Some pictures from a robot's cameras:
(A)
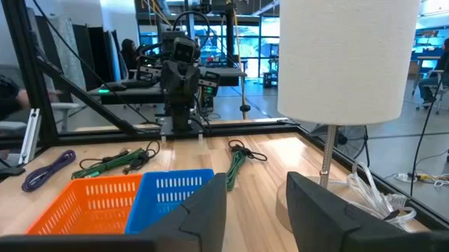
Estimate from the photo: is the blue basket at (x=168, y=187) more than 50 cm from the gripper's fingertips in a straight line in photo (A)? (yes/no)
no
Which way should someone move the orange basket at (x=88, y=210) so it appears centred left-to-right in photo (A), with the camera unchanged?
right
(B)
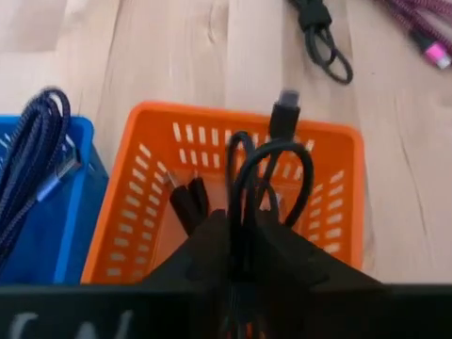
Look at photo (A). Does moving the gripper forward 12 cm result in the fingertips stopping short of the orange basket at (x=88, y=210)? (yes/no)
yes
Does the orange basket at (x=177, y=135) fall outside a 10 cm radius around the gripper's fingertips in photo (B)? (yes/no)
no
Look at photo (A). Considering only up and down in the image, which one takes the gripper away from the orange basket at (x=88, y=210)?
up
